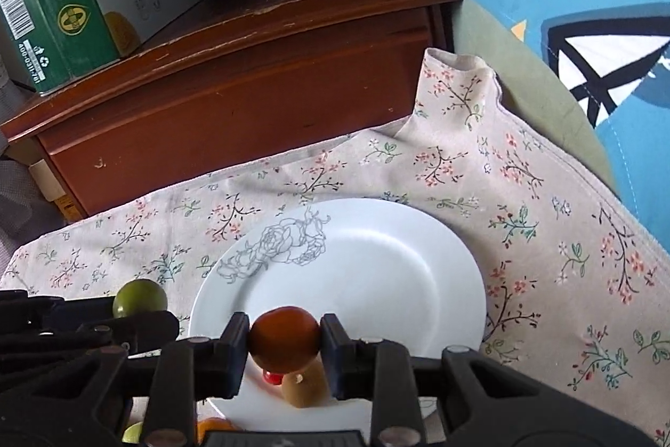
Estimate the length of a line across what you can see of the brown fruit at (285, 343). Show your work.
Physical size ≈ 2.3 cm
Opposite edges: (274, 309), (294, 371)
Size in pixels = √((294 - 274)² + (371 - 309)²) = 65 px
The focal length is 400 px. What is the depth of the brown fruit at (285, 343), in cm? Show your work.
Distance = focal length · physical size / size in pixels = 400 · 2.3 / 65 = 14.2 cm
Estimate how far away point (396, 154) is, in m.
0.36
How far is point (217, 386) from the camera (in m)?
0.10
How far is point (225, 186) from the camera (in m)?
0.40
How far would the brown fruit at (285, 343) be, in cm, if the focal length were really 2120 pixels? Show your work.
Distance = focal length · physical size / size in pixels = 2120 · 2.3 / 65 = 75.0 cm
